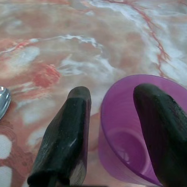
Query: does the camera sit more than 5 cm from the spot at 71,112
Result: Yes.
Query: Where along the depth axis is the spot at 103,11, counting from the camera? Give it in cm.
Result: About 34.8 cm.
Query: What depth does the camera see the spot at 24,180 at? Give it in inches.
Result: It's roughly 5.5 in from the lens.
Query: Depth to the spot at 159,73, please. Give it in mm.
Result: It's about 247 mm away.
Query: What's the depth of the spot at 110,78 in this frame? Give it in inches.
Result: It's about 8.9 in away.
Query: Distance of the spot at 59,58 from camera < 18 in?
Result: Yes.
